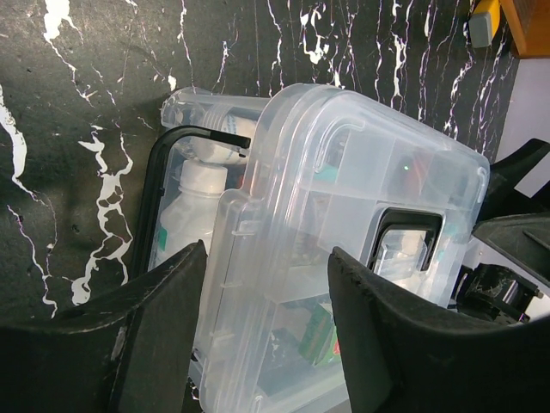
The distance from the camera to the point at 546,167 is 64.1 cm.
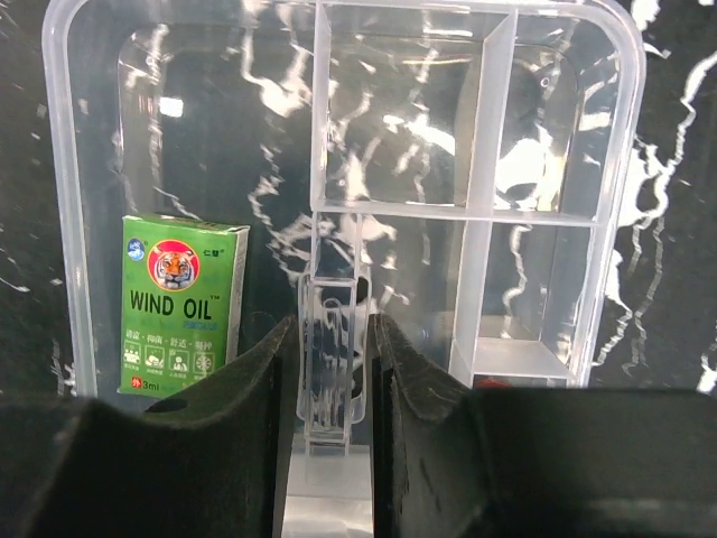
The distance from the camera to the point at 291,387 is 11.4 cm.
